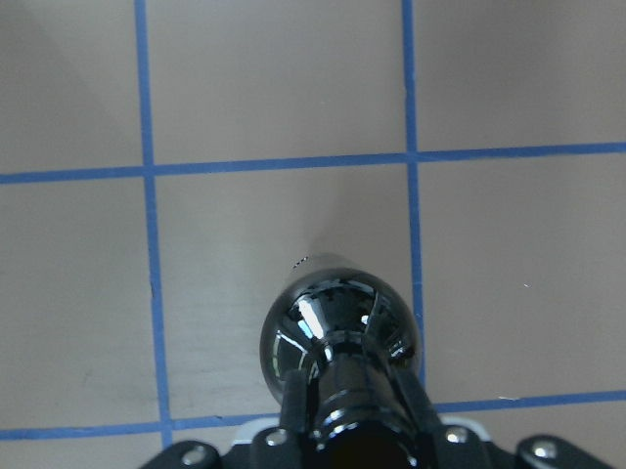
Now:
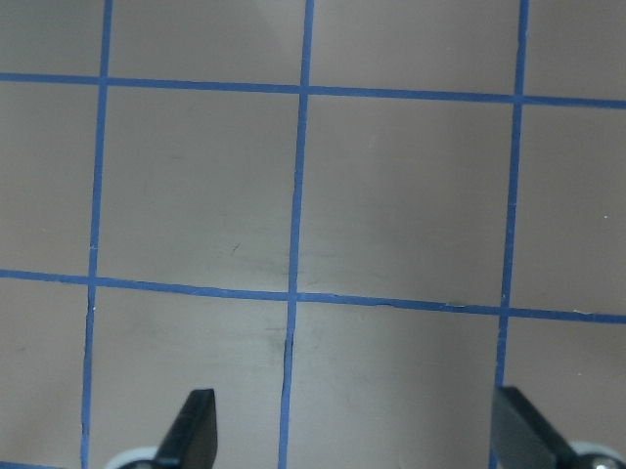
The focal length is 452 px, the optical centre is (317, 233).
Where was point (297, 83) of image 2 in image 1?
[140, 163]
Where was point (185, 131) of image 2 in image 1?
[1, 236]
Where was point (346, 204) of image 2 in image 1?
[219, 306]
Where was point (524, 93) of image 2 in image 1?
[419, 149]
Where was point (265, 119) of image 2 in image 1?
[103, 211]
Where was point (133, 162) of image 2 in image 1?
out of view
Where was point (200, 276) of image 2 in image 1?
[46, 415]
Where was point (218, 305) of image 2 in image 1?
[75, 447]
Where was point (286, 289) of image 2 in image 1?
[157, 418]
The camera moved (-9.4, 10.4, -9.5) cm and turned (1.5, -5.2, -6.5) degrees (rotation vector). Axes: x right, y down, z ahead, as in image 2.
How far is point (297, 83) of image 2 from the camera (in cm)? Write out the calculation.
In image 1: (140, 163)
Lens distortion: small
Without the rotation = (140, 163) rotated by (-1.5, 5.2, 6.5) degrees = (194, 160)
Disparity in x = 194 − 297 = -103 px
Pixels from centre = 194 − 317 = -123 px
Depth = (focal length × move right − pixels from centre × move ahead) / disparity = (452 × (-9.4) − (-123) × (-9.5)) / (-103) = (-4248.8 − 1168.5) / (-103) = -5417.3 / (-103) = 52.6 cm
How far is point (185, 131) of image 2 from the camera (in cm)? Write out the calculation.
In image 1: (1, 236)
Lens distortion: small
Without the rotation = (1, 236) rotated by (-1.5, 5.2, 6.5) degrees = (60, 216)
Disparity in x = 60 − 185 = -125 px
Pixels from centre = 60 − 317 = -257 px
Depth = (focal length × move right − pixels from centre × move ahead) / disparity = (452 × (-9.4) − (-257) × (-9.5)) / (-125) = (-4248.8 − 2441.5) / (-125) = -6690.3 / (-125) = 53.5 cm
